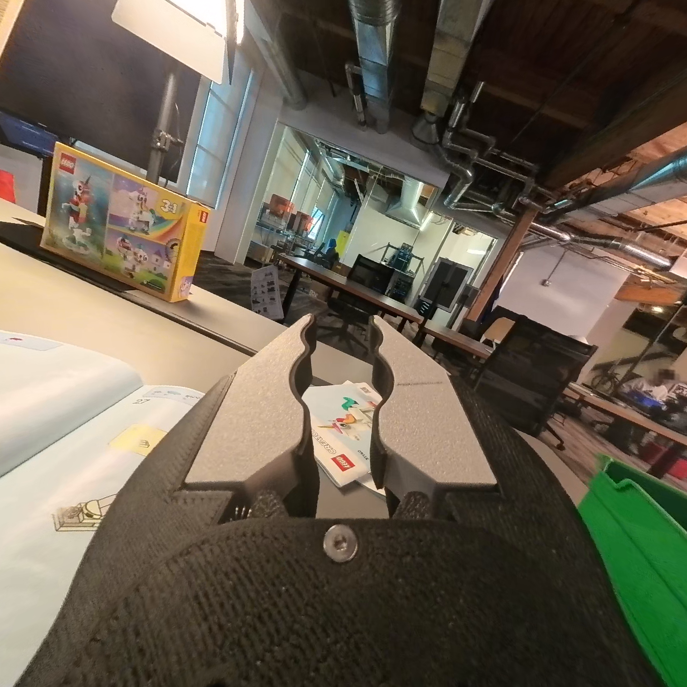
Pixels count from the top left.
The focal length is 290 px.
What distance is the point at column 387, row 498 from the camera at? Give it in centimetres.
22.4
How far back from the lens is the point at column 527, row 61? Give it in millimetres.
3057
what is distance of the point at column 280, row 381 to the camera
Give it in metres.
0.092
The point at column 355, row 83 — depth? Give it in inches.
150.2
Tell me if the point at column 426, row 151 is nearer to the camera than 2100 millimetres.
no
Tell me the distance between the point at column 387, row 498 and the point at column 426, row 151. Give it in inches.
211.3
